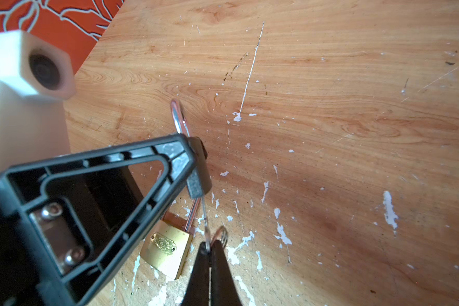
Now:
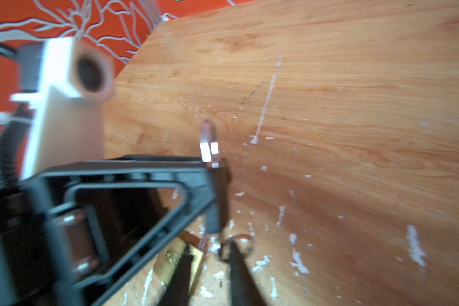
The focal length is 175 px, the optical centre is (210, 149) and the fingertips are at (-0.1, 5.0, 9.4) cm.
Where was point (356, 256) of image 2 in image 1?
[336, 224]
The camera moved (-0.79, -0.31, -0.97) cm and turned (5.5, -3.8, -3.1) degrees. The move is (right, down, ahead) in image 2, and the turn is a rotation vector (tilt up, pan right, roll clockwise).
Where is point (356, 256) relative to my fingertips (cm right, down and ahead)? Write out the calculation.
Match in image 1: (336, 224)
Lens distortion: small
Corrected for the turn = (336, 224) rotated by (-5.5, 3.8, 3.1) degrees = (357, 257)
Shift in x = 357 - 356 = 1 px, too small to triangulate
Estimated depth: about 15.4 cm
Right of the camera: about 12.9 cm
Down from the camera: about 8.9 cm
From the fingertips = (right, down, depth) - fingertips = (12.9, 8.9, 15.4) - (-0.1, 5.0, 9.4) = (13.0, 3.9, 6.0) cm
If I closed now, would that point be between the fingertips? no
